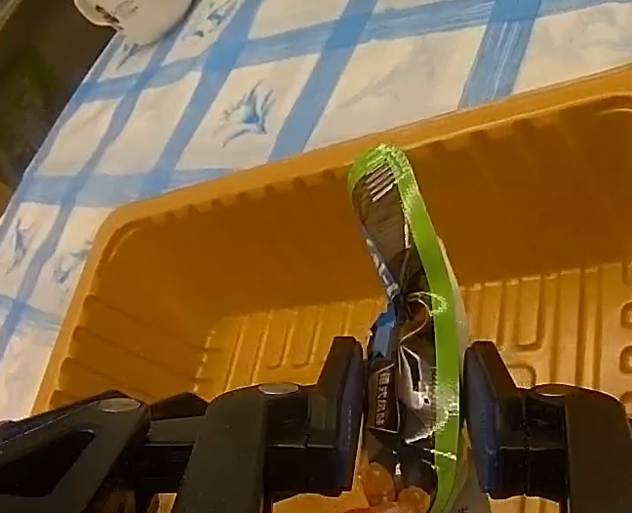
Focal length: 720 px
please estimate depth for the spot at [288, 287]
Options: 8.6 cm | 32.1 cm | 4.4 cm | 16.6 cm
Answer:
32.1 cm
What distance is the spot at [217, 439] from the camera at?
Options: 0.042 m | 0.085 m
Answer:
0.085 m
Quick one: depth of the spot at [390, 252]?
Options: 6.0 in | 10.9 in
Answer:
6.0 in
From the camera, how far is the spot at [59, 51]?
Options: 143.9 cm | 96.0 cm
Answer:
143.9 cm
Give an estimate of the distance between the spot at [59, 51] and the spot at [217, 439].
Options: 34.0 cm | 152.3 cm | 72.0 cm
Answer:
152.3 cm
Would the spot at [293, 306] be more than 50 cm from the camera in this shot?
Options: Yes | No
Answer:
No
